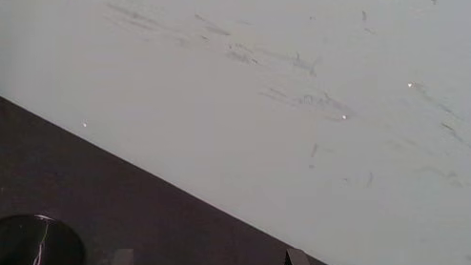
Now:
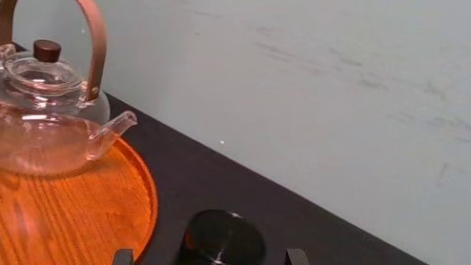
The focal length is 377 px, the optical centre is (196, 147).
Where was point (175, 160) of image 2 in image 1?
[18, 148]
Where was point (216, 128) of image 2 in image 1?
[76, 108]
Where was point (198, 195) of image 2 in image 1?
[38, 191]
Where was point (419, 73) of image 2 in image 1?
[288, 46]
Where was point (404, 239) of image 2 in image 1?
[279, 226]
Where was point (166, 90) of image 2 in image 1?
[14, 62]
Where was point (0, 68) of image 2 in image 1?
out of view
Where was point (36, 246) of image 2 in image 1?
out of view
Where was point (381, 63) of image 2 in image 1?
[249, 33]
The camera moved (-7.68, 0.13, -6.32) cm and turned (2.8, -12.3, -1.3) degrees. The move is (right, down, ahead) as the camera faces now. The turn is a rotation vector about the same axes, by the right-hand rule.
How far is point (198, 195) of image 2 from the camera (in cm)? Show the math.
Match in image 1: (38, 191)
Lens distortion: small
With the camera's turn undone = (38, 191) rotated by (-2.8, 12.3, 1.3) degrees = (125, 204)
Shift in x = 125 - 198 = -73 px
Pixels from centre = 125 - 196 = -71 px
Depth = (focal length * move right - pixels from centre * move ahead) / shift = (377 * (-7.68) - (-71) * (-6.32)) / (-73) = (-2895.36 - 448.72) / (-73) = -3344.08 / (-73) = 45.8 cm
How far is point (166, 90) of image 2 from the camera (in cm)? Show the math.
Match in image 1: (14, 62)
Lens distortion: small
With the camera's turn undone = (14, 62) rotated by (-2.8, 12.3, 1.3) degrees = (108, 84)
Shift in x = 108 - 166 = -58 px
Pixels from centre = 108 - 196 = -88 px
Depth = (focal length * move right - pixels from centre * move ahead) / shift = (377 * (-7.68) - (-88) * (-6.32)) / (-58) = (-2895.36 - 556.16) / (-58) = -3451.52 / (-58) = 59.5 cm
